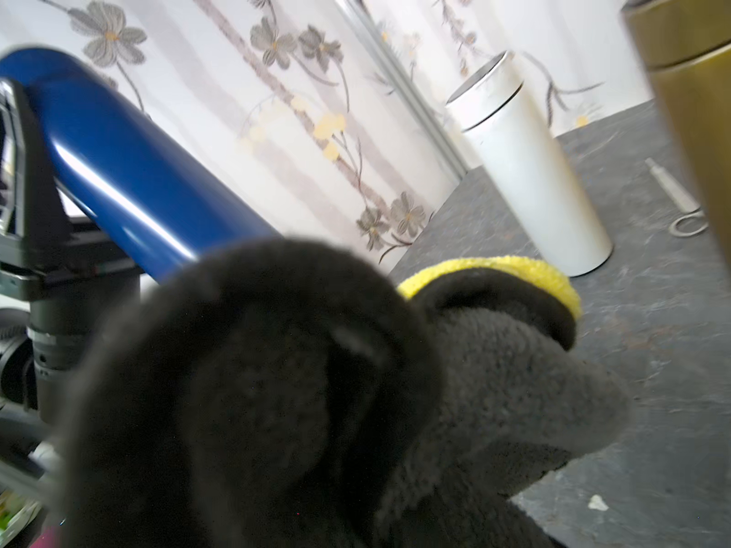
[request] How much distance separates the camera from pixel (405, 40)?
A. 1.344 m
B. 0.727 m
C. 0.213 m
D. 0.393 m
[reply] B. 0.727 m
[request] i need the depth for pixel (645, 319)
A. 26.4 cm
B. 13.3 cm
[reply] A. 26.4 cm
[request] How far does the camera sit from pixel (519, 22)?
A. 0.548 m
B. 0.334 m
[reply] A. 0.548 m
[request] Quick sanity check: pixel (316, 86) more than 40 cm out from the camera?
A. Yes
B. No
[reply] A. Yes
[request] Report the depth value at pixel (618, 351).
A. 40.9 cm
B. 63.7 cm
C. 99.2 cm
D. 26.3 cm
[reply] D. 26.3 cm
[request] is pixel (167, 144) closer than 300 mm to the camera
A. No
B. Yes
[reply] B. Yes
